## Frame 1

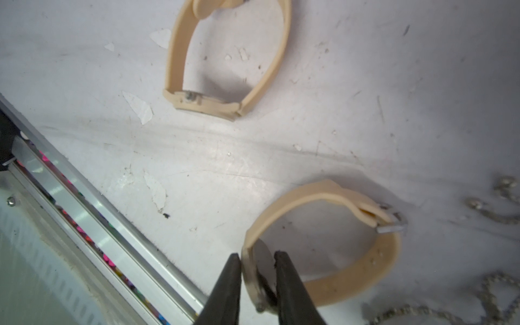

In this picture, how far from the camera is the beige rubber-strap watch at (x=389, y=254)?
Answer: 3.3 inches.
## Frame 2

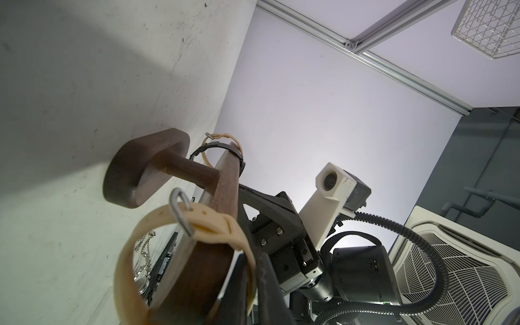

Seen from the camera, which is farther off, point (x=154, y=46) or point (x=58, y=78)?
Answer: Point (x=154, y=46).
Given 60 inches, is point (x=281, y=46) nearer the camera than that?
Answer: Yep.
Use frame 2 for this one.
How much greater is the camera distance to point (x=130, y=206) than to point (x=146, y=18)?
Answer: 1.1 inches.
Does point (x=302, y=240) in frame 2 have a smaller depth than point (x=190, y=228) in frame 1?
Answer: Nope.
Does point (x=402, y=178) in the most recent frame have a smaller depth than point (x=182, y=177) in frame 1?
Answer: Nope.
